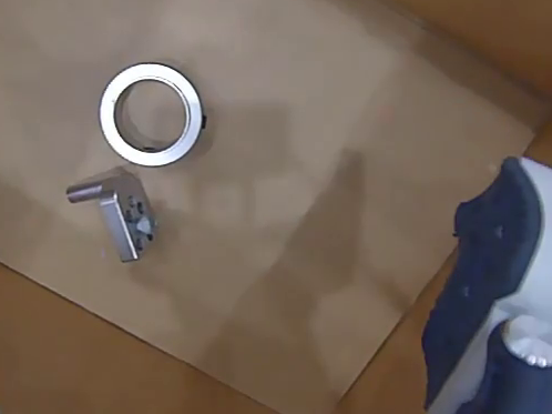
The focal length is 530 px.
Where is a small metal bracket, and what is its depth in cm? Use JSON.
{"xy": [126, 212], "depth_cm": 25.9}
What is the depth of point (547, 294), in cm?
8.2
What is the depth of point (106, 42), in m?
0.259
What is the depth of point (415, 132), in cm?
26.4
